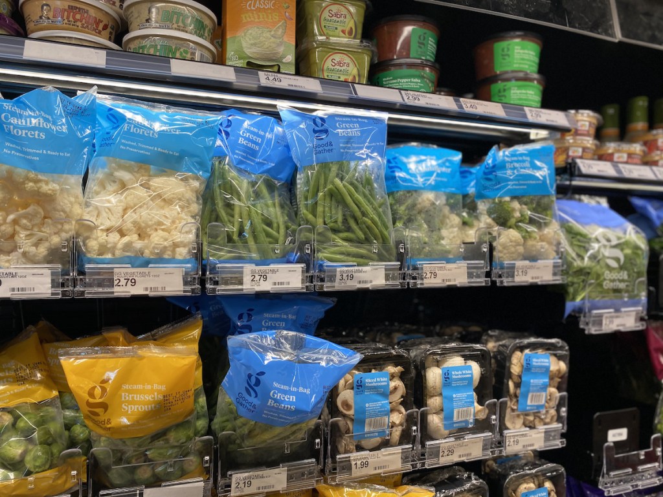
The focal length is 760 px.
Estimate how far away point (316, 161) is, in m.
0.990
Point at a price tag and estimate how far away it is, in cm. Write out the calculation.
Position in the image: (64, 54)
Edges: (23, 48), (105, 58)
Apparent size = √((105 - 23)² + (58 - 48)²) = 83 px
Actual size ≈ 9.8 cm
Depth = focal length · actual size / apparent size = 760 · 9.8 / 83 = 89.7 cm
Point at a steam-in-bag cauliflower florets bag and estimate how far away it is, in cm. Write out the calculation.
Position in the image: (146, 182)
Edges: (122, 261), (167, 107)
Apparent size = √((167 - 122)² + (261 - 107)²) = 160 px
Actual size ≈ 19.1 cm
Depth = focal length · actual size / apparent size = 760 · 19.1 / 160 = 90.7 cm
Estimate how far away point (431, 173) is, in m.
1.092
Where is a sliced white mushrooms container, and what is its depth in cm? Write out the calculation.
Position in the image: (373, 402)
Edges: (352, 452), (394, 348)
Apparent size = √((394 - 352)² + (452 - 348)²) = 112 px
Actual size ≈ 14.6 cm
Depth = focal length · actual size / apparent size = 760 · 14.6 / 112 = 99.1 cm
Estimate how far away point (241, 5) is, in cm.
101.9
